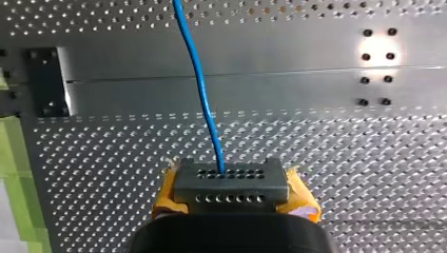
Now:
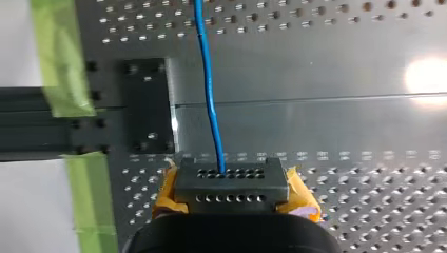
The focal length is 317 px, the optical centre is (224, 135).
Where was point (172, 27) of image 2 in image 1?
[61, 25]
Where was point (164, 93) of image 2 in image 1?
[58, 72]
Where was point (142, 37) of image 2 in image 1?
[39, 32]
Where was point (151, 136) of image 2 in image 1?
[51, 104]
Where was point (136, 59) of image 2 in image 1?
[35, 48]
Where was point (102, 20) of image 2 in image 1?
[8, 18]
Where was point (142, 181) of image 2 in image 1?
[49, 137]
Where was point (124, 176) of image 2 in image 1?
[36, 134]
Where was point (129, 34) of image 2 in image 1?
[29, 29]
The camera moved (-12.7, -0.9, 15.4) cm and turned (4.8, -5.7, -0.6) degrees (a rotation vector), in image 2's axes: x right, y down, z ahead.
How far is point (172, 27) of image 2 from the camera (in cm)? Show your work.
Same point in image 1: (61, 25)
Lens distortion: small
Corrected for the turn = (61, 25) rotated by (-4.8, 5.7, 0.6) degrees = (103, 57)
Disparity in x = 103 − 172 = -69 px
Pixels from centre = 103 − 224 = -121 px
Depth = (focal length × move right − pixels from centre × move ahead) / disparity = (317 × (-12.7) − (-121) × 15.4) / (-69) = (-4025.9 − (-1863.4)) / (-69) = -2162.5 / (-69) = 31.3 cm
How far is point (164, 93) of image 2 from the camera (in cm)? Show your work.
Same point in image 1: (58, 72)
Lens distortion: small
Corrected for the turn = (58, 72) rotated by (-4.8, 5.7, 0.6) degrees = (99, 100)
Disparity in x = 99 − 164 = -65 px
Pixels from centre = 99 − 224 = -125 px
Depth = (focal length × move right − pixels from centre × move ahead) / disparity = (317 × (-12.7) − (-125) × 15.4) / (-65) = (-4025.9 − (-1925)) / (-65) = -2100.9 / (-65) = 32.3 cm
